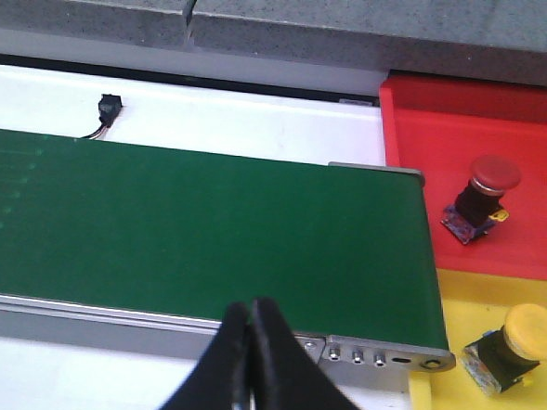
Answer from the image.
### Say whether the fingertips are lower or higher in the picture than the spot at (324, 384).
higher

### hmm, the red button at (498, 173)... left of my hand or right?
right

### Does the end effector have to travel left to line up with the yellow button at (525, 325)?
no

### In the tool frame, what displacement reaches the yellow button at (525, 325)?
right: 0.171 m, down: 0.097 m, forward: 0.150 m

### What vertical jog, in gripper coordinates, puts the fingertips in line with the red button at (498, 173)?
down: 0.029 m

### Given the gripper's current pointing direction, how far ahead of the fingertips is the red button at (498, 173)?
0.257 m

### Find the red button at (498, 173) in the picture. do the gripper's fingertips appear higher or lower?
lower

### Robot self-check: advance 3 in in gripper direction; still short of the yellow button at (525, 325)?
yes

